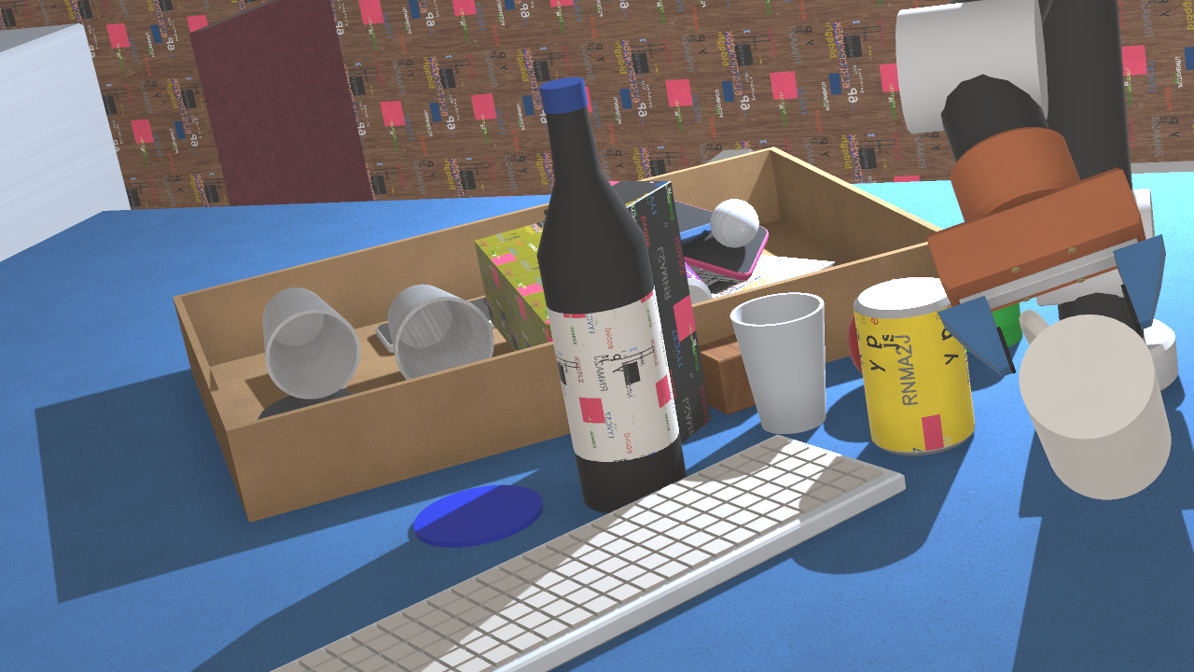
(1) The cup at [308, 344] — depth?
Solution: 1.72m
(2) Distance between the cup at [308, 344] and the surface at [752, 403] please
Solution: 0.39m
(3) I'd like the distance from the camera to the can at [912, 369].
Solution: 1.41m
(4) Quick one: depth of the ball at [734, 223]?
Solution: 1.77m
